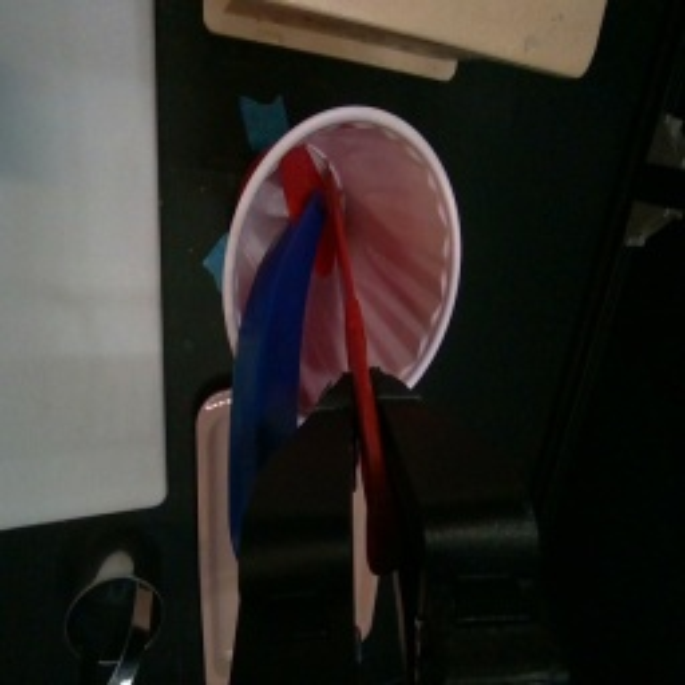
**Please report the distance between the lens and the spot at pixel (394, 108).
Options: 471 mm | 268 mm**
268 mm

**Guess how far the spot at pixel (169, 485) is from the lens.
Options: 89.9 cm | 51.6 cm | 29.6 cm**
29.6 cm

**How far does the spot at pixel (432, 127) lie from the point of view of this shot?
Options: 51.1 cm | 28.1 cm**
28.1 cm

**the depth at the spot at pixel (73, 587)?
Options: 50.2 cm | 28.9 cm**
28.9 cm

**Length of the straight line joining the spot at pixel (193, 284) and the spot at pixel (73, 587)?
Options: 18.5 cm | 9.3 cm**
18.5 cm

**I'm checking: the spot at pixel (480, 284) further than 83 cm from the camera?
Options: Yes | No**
No

